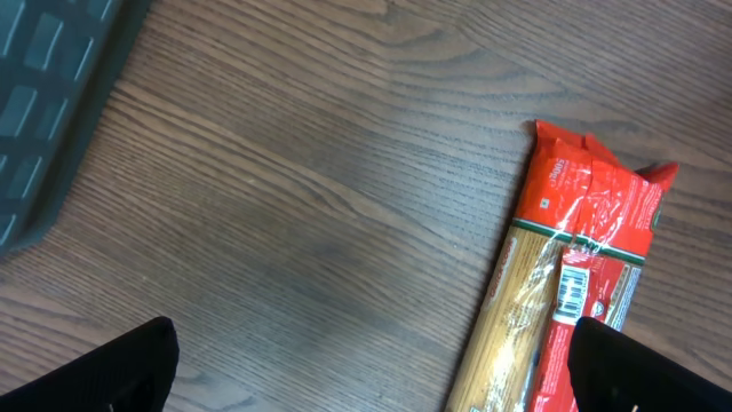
**Question:** To center the gripper on the pasta packet at 588,207, go left or right? Answer in JSON.
**Answer:** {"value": "right"}

**Question:** how far forward must the claw go to be level with the pasta packet at 588,207
[cm] Answer in JSON.
**Answer:** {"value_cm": 12}

